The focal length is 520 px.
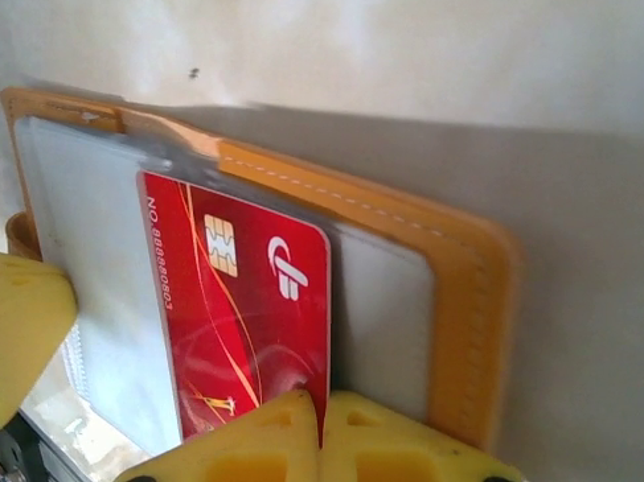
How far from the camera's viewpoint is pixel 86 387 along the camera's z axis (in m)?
0.17

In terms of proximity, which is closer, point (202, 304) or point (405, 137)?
point (405, 137)

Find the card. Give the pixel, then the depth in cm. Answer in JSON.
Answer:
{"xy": [247, 310], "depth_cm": 10.1}

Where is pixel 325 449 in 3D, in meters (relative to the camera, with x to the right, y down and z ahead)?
(0.001, 0.028, 0.071)

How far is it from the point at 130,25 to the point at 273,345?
0.08 metres

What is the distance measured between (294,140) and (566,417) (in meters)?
0.06

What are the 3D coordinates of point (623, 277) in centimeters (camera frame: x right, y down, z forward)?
(3.9, 0.5, 6.8)

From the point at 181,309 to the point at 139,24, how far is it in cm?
6.3

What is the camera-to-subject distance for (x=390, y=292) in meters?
0.08

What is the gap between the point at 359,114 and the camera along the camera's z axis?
8.4cm

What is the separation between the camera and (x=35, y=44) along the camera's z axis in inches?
5.53

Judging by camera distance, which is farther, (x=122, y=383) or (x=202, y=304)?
(x=122, y=383)

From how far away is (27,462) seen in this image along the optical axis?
0.29m

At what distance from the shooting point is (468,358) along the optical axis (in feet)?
0.26

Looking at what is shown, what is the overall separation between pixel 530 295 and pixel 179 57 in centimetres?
8.1

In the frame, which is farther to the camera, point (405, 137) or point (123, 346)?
point (123, 346)

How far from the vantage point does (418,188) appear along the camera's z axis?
3.23 inches

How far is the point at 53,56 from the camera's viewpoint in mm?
137
